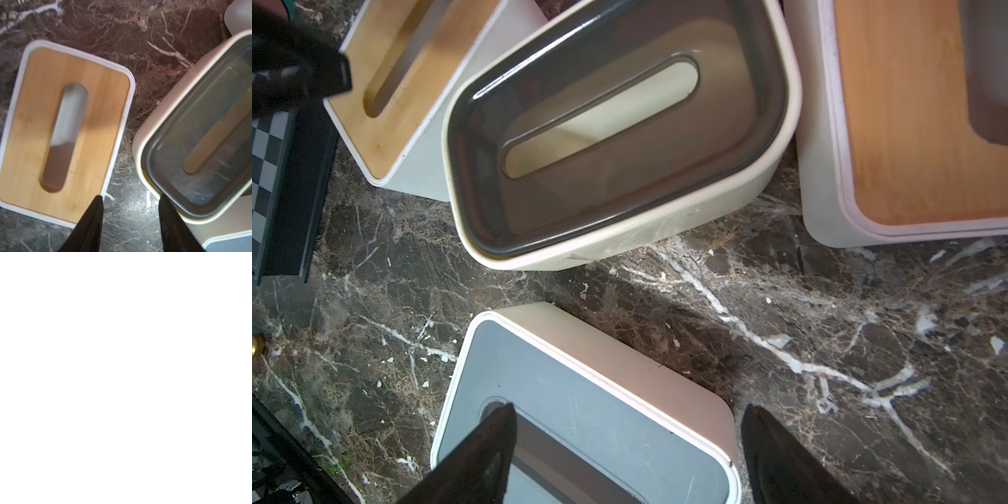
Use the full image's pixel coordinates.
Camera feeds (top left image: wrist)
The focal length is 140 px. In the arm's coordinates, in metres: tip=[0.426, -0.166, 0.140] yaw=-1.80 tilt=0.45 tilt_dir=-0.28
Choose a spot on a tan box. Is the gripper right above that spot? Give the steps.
Tan box: pixel (29, 142)
Going straight down, the gripper lands at: (127, 155)
Error right in the picture ≈ -0.110 m
Error up in the picture ≈ 0.030 m
Picture right, in the arm's axes = (cos(yaw), sin(yaw)) = (cos(-1.80), sin(-1.80)) = (-0.227, -0.974)
Picture up, in the arm's axes = (-sin(yaw), cos(yaw)) = (0.974, -0.227)
Move = error right × picture right + error up × picture up = -0.110 × (-0.227, -0.974) + 0.030 × (0.974, -0.227) = (0.054, 0.100) m
Target = tip + move = (0.426, -0.166) + (0.054, 0.100) = (0.480, -0.066) m
Length of the move = √(0.054² + 0.100²) = 0.114 m
Lined up (within 0.02 m)? 0.114 ≥ 0.02, so no
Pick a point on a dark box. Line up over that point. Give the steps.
Dark box: pixel (193, 121)
Going straight down, the gripper lands at: (127, 155)
Error right in the picture ≈ 0.068 m
Error up in the picture ≈ 0.050 m
Picture right, in the arm's axes = (cos(yaw), sin(yaw)) = (cos(-1.80), sin(-1.80)) = (-0.227, -0.974)
Picture up, in the arm's axes = (-sin(yaw), cos(yaw)) = (0.974, -0.227)
Move = error right × picture right + error up × picture up = 0.068 × (-0.227, -0.974) + 0.050 × (0.974, -0.227) = (0.033, -0.078) m
Target = tip + move = (0.426, -0.166) + (0.033, -0.078) = (0.459, -0.244) m
Length of the move = √(0.033² + (-0.078)²) = 0.085 m
Lined up already (within 0.02 m)? 0.085 ≥ 0.02, so no
